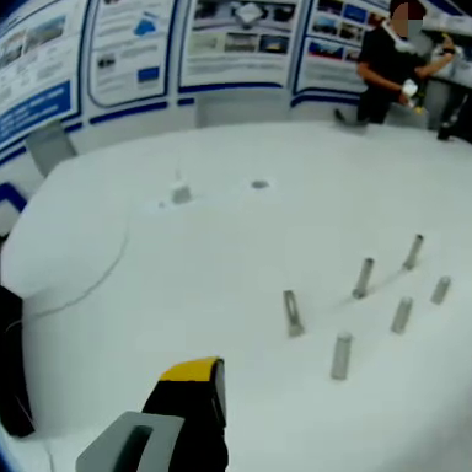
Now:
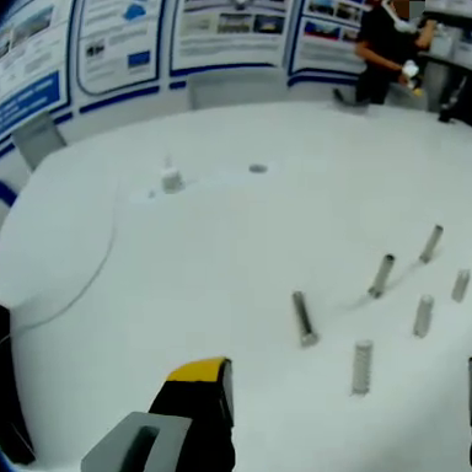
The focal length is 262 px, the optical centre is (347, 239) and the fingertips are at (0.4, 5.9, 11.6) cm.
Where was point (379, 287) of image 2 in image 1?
[362, 289]
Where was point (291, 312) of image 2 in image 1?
[282, 307]
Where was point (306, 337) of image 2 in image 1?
[294, 329]
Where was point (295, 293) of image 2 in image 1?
[286, 291]
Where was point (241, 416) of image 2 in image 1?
[234, 415]
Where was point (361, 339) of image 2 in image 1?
[342, 332]
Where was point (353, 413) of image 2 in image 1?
[332, 397]
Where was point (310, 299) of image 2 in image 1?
[299, 297]
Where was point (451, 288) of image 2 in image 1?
[431, 291]
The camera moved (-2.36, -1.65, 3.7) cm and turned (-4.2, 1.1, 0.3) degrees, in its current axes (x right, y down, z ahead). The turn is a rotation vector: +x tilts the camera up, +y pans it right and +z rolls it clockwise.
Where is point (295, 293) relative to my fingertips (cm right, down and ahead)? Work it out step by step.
In image 1: (286, 291)
Lens distortion: small
With the camera's turn undone = (286, 291) rotated by (4.2, -1.1, -0.3) degrees = (282, 272)
Disparity in y = 272 - 293 = -21 px
Pixels from centre = 272 - 239 = 33 px
Depth = (focal length * move down - pixels from centre * move ahead) / disparity = (262 * (-1.65) - 33 * 3.7) / (-21) = (-432.3 - 122.1) / (-21) = -554.4 / (-21) = 26.4 cm
Right of the camera ≈ -5.3 cm
Down from the camera ≈ 5.6 cm
From the fingertips = (right, down, depth) - fingertips = (-5.3, 5.6, 26.4) - (0.4, 5.9, 11.6) = (-5.7, -0.3, 14.8) cm
Between the fingers? no
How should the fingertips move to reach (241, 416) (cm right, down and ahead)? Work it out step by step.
In image 1: (234, 415)
Lens distortion: too large to triangulate
Estimated depth ≈ 16.5 cm
Right of the camera ≈ -8.6 cm
Down from the camera ≈ 14.4 cm
From the fingertips = (right, down, depth) - fingertips = (-8.6, 14.4, 16.5) - (0.4, 5.9, 11.6) = (-9.0, 8.5, 4.9) cm
Between the fingers? no
